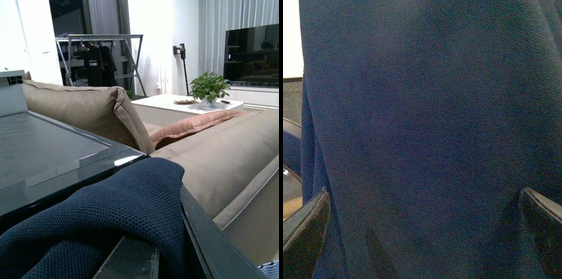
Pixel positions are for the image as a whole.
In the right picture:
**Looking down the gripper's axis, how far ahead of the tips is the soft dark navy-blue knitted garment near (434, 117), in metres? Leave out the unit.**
0.023

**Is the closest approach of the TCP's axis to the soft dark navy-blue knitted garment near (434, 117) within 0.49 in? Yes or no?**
No.

